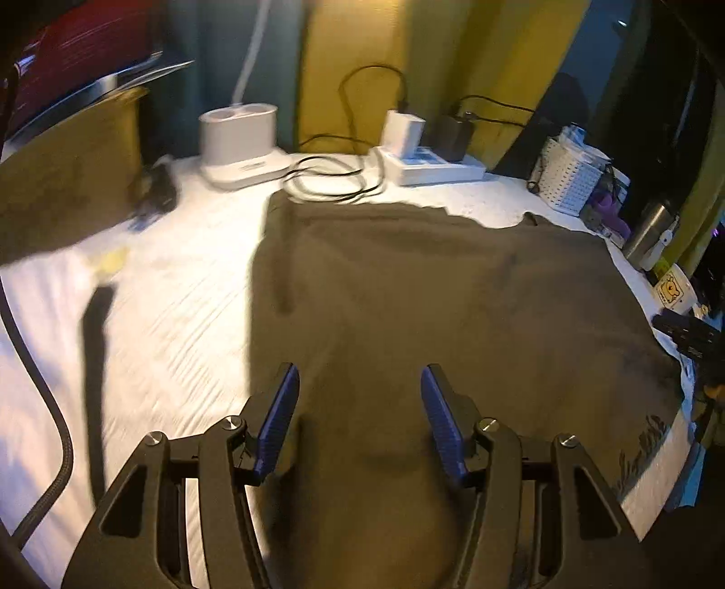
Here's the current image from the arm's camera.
(1) How far back from the lens is the brown cloth at (431, 295)? (in cm)
Solution: 20.7 cm, roughly.
(2) depth of the white-covered counter at (181, 295)
(in cm)
Solution: The depth is 17.0 cm.
(3) Which is farther out, the spot at pixel (124, 245) or the white power strip at (435, 170)?
Solution: Farther: the white power strip at (435, 170)
(4) The spot at pixel (154, 227) or the spot at pixel (515, 447): which one is nearer the camera?
Solution: The spot at pixel (515, 447) is nearer.
(5) Where along the depth axis is the spot at pixel (485, 249), counting from the camera? (in cm)
Solution: 24.9 cm.
(6) Is the spot at pixel (393, 432) or is the spot at pixel (459, 199) the farther one from the camera?
Solution: My answer is the spot at pixel (459, 199).
(7) Please report the distance between the lens and the spot at pixel (395, 108). (in cm)
Solution: Looks like 29.8 cm.
